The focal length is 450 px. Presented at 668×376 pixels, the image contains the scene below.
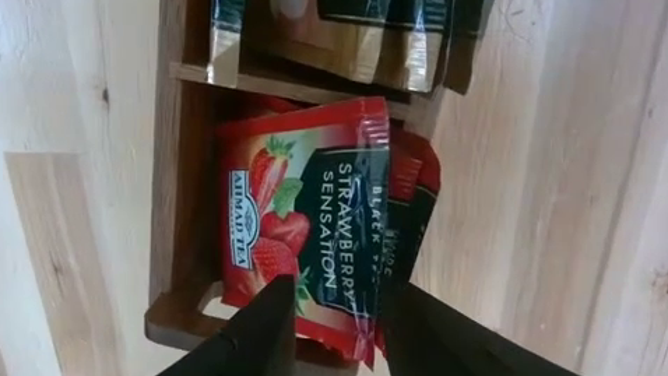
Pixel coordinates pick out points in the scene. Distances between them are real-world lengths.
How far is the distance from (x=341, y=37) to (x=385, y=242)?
0.159ft

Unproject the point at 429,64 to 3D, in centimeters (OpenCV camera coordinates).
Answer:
(2.0, -2.5, 9.8)

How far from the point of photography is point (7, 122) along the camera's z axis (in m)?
0.19

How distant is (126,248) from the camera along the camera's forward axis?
0.662ft

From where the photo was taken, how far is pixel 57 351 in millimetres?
227

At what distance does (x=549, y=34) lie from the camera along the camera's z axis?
159 mm

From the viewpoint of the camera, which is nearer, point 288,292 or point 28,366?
point 288,292

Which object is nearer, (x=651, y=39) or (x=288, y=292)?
(x=288, y=292)

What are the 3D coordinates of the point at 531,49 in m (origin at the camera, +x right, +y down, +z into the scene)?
(0.066, -0.046, 0.161)

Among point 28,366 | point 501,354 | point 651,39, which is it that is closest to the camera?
point 501,354

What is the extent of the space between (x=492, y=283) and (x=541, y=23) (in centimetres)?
9.8

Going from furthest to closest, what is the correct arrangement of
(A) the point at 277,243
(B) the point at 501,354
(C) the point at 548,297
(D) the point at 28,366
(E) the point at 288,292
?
(D) the point at 28,366, (C) the point at 548,297, (A) the point at 277,243, (E) the point at 288,292, (B) the point at 501,354

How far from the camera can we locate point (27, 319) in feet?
0.73

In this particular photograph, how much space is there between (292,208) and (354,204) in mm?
21

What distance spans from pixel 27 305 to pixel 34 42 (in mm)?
133

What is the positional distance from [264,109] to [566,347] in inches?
6.30

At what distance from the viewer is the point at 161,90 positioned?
12.6 centimetres

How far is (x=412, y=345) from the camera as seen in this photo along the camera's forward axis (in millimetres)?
83

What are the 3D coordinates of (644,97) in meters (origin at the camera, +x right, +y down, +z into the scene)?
(0.103, -0.030, 0.162)

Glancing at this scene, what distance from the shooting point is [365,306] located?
4.34 inches

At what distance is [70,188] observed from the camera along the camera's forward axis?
0.640 ft

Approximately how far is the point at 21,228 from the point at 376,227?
7.42 inches
